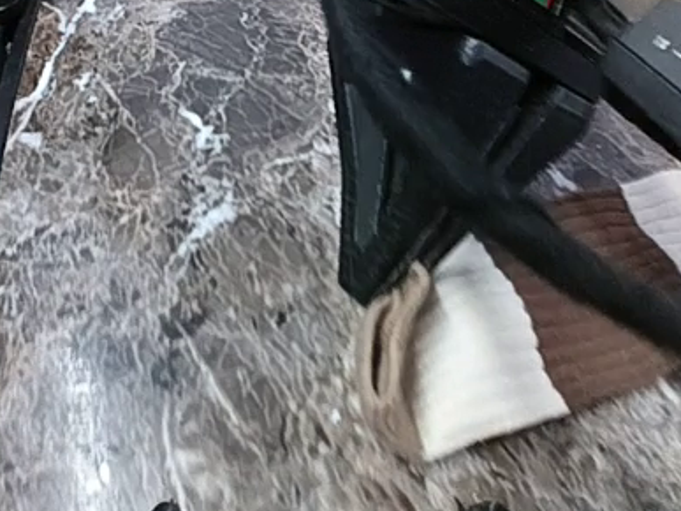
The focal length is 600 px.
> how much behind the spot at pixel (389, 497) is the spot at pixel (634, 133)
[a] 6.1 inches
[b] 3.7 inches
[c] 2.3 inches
b
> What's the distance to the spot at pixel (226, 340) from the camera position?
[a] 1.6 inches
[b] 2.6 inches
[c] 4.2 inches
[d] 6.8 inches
d
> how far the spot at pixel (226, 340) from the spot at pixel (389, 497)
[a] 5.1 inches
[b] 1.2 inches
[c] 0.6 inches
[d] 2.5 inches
d
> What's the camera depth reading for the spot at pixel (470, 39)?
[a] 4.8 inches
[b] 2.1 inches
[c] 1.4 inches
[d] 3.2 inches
a
